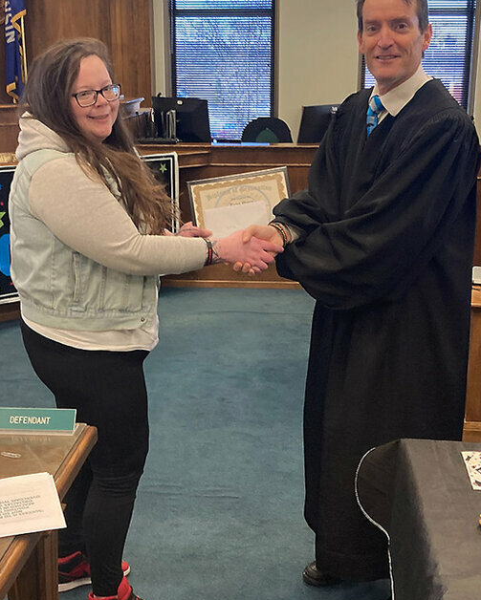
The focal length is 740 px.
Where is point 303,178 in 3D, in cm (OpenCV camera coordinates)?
(45, -88, 528)

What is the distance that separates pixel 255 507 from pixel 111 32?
5.12 m

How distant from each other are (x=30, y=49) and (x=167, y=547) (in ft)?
18.0

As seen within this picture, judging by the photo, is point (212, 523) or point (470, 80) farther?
point (470, 80)

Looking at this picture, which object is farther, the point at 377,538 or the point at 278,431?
the point at 278,431

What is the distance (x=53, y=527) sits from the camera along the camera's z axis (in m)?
1.11

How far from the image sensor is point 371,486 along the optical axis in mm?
1616

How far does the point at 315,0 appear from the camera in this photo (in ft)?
21.7

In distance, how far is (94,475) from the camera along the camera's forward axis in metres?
1.85

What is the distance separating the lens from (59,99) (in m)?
1.58

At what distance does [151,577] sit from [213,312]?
267 centimetres

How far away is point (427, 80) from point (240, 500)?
1566 millimetres

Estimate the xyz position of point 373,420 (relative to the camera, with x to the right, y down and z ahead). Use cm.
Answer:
(34, 31, 190)

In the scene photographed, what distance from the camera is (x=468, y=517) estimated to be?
1243 mm

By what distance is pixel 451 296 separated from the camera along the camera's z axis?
1.83 metres

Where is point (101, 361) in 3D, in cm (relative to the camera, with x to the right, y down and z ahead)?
(-31, 14, 169)

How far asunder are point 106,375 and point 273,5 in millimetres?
5834

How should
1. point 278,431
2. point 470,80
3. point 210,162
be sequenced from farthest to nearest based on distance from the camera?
point 470,80 > point 210,162 > point 278,431

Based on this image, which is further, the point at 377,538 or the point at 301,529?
the point at 301,529

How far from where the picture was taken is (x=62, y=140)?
1583 millimetres

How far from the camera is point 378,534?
6.49 ft

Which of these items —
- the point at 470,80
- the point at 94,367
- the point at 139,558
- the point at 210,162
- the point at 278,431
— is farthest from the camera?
the point at 470,80

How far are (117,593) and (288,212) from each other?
1083 millimetres
